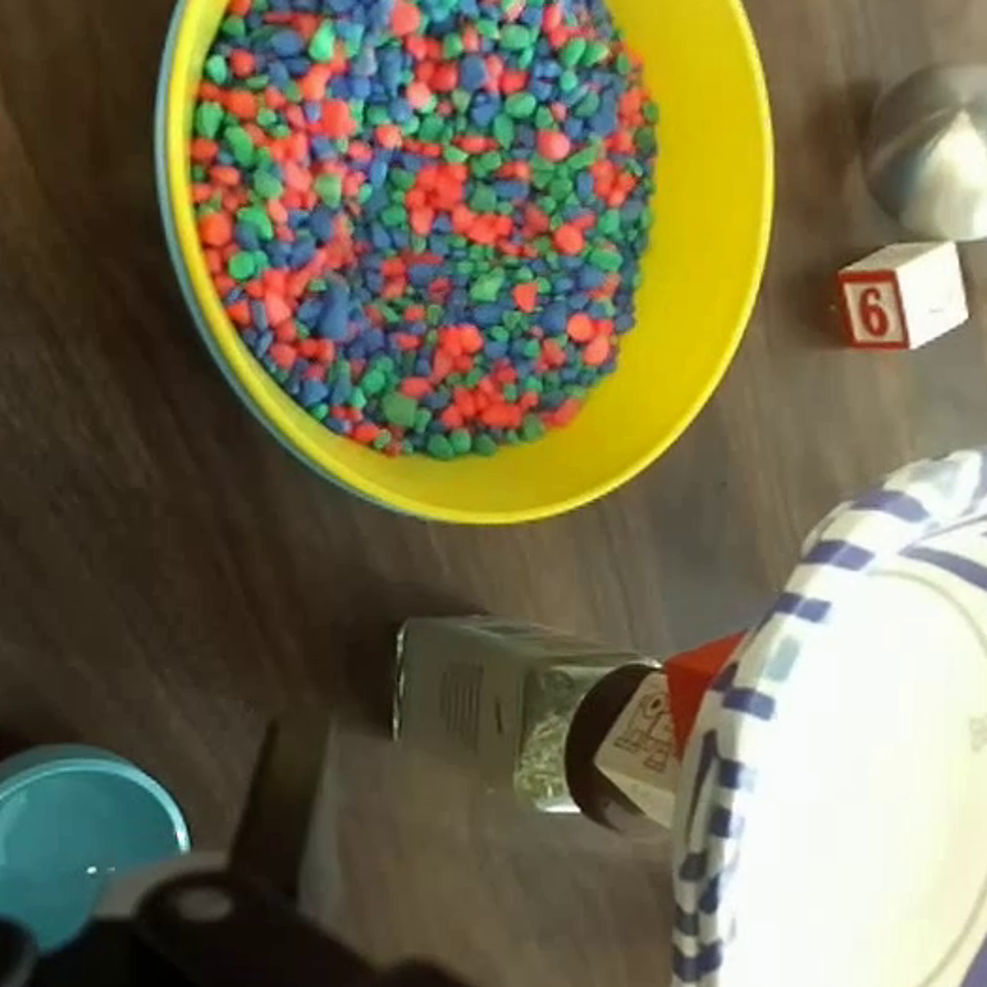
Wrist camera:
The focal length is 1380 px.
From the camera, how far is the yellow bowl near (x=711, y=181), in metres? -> 0.377
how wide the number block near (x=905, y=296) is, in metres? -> 0.042
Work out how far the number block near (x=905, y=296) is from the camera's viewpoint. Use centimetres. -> 46.7
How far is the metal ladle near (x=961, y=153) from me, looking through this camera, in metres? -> 0.452
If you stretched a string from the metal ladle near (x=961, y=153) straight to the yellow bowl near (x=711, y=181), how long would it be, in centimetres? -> 12.5
